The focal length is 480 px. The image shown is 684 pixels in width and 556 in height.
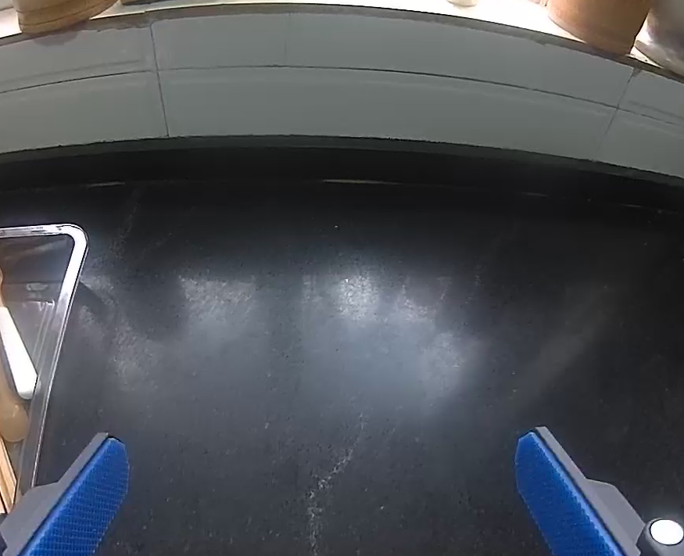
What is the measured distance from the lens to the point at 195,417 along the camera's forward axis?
309mm

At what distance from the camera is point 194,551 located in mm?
252

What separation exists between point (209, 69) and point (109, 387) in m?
0.276

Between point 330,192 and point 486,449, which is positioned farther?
point 330,192

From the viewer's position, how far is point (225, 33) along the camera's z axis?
356 millimetres

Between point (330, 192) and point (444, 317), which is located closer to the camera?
point (444, 317)

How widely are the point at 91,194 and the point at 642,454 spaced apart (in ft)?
1.839

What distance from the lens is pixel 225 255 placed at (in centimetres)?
40.0

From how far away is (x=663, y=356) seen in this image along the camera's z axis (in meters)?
0.378

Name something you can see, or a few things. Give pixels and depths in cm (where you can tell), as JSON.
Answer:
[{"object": "clear plastic tray", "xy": [66, 292]}, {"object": "white-handled spoon", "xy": [8, 331], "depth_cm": 31.9}]

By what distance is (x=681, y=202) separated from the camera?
0.506 meters

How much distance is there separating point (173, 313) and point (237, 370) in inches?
2.87

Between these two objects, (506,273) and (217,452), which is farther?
(506,273)

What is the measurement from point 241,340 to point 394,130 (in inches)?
9.70

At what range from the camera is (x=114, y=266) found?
0.382m

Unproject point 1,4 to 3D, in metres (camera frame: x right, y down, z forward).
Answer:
(-0.354, -0.298, 0.352)

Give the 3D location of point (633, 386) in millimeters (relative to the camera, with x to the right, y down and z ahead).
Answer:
(254, 91, 355)

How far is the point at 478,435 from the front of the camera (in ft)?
1.050
